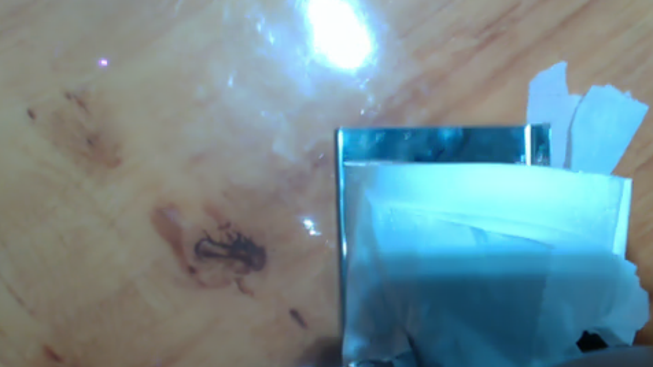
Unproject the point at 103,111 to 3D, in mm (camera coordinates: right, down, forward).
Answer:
(-104, -34, 304)

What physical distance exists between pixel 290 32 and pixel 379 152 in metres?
0.071

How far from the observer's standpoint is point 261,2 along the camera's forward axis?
29.9 cm

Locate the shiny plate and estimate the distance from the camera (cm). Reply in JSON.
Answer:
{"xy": [432, 144], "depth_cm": 29.5}

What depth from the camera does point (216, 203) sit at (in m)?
0.305

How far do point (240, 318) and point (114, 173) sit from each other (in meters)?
0.092

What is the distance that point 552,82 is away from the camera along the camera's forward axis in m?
0.296

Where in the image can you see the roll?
[489,282]

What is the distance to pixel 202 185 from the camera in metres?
0.304

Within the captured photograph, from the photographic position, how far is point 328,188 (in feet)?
0.994

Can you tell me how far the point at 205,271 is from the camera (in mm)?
306

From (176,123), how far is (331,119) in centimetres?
7.3

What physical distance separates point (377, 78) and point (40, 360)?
0.212m

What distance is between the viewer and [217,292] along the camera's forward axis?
307mm

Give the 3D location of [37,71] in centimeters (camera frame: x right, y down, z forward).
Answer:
(-13.3, -5.1, 30.3)

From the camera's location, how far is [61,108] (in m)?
0.304
